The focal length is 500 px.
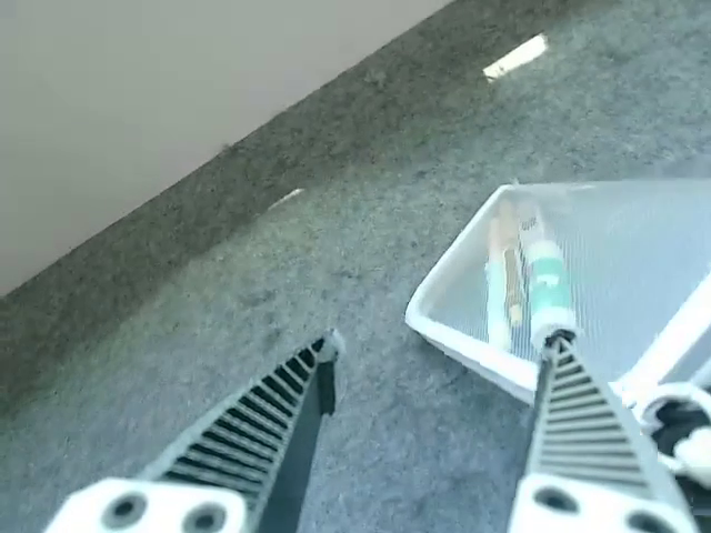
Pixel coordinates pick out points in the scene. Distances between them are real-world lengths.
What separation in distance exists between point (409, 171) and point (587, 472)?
35.5 cm

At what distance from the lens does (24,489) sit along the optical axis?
415 mm

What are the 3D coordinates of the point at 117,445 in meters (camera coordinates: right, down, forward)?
(-0.189, 0.144, 0.402)

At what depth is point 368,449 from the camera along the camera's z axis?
331 millimetres

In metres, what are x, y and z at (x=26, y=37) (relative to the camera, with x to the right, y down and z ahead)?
(-0.227, -0.158, 0.346)

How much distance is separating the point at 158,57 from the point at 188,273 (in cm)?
18.1

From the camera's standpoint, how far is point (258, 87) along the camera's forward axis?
462 mm

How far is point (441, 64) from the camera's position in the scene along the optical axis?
1.515 ft

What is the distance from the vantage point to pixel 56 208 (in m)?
0.462

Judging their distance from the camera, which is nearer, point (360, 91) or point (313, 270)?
point (313, 270)

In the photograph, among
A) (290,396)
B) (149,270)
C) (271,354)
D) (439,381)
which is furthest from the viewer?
(149,270)

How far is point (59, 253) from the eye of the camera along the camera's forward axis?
503 millimetres

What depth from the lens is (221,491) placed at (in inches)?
3.19

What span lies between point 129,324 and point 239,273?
11.4 centimetres

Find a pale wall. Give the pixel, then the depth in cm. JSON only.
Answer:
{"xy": [168, 90], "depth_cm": 42.3}

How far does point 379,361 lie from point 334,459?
0.071m

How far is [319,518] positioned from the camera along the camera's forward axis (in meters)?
0.324

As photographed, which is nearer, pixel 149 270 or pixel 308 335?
pixel 308 335

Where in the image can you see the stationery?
(544, 283)
